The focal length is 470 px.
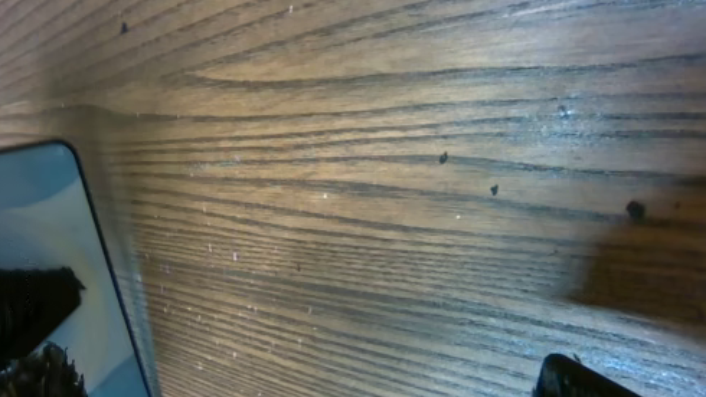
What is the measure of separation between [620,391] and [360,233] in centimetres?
7.9

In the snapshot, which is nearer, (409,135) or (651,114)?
(651,114)

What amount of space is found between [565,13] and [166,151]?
0.458ft

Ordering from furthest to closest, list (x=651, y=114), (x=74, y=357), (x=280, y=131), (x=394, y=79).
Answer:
(x=74, y=357) → (x=280, y=131) → (x=394, y=79) → (x=651, y=114)

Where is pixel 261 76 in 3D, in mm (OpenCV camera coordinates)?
(-29, -39, 147)

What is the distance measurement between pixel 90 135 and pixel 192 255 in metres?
0.076

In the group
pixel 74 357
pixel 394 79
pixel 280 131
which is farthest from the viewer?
pixel 74 357

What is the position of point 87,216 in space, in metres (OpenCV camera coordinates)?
(-0.108, 0.007, 0.180)

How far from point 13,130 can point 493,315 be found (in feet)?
0.823

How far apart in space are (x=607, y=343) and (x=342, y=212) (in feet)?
0.248

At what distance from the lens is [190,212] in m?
0.177

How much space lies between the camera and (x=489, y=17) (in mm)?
113

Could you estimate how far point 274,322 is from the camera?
0.550 ft

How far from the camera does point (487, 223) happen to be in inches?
4.84

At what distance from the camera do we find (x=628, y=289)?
0.363 ft

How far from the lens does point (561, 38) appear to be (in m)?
0.107

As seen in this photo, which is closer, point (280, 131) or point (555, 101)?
point (555, 101)

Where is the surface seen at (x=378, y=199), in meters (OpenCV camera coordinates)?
(0.007, 0.000, 0.137)

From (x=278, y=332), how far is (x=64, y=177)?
103 millimetres

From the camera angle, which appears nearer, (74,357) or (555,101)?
(555,101)

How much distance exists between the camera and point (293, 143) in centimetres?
14.7

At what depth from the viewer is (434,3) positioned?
0.118 metres

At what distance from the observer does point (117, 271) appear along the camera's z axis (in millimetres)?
211
